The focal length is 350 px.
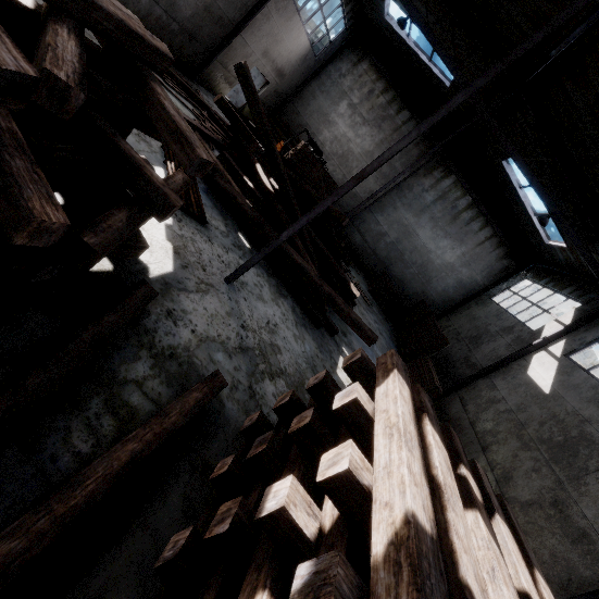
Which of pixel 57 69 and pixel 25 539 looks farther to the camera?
pixel 57 69

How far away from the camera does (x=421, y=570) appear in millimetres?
1447

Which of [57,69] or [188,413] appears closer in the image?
[57,69]

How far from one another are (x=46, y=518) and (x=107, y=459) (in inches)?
18.9

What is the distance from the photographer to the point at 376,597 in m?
1.43

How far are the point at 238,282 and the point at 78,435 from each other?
4025 millimetres

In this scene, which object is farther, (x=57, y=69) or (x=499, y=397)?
(x=499, y=397)

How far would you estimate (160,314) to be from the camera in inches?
164

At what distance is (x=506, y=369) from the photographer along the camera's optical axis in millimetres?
13025

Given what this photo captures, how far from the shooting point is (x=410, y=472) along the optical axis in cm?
198

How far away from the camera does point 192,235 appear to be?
5.98 meters

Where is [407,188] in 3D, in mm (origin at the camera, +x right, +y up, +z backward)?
(6191, 6446, -19910)

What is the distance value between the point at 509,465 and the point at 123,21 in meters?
11.8

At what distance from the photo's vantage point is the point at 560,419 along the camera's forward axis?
31.8 feet

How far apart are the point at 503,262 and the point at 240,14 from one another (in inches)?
697

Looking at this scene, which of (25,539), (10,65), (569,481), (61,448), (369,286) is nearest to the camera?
(10,65)

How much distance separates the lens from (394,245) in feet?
68.3

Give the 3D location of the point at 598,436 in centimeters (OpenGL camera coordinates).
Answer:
(711, -324, -858)

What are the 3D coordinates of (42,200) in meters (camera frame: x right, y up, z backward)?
(-1.51, 0.59, -2.00)

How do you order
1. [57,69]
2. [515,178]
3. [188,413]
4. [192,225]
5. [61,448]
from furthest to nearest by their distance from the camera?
[515,178], [192,225], [188,413], [61,448], [57,69]

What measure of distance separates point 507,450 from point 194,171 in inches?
428

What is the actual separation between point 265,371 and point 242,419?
1.15 m

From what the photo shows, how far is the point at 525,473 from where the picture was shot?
8.98 metres
